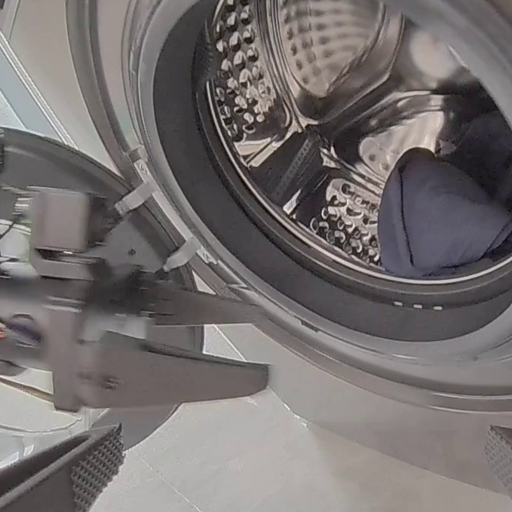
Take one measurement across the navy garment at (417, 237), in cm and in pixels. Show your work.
Actual size ≈ 12.5 cm
Opposite edges: (386, 271), (474, 178)
Size in pixels = √((474 − 386)² + (271 − 178)²) = 128 px
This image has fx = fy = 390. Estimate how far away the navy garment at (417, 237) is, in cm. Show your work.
Distance = focal length × actual size / size in pixels = 390 × 12.5 / 128 = 38.1 cm
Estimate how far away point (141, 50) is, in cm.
23.7
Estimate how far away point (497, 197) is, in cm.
33.9
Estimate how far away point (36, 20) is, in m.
0.278
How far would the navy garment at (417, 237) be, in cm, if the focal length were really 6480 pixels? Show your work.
Distance = focal length × actual size / size in pixels = 6480 × 12.5 / 128 = 632.8 cm
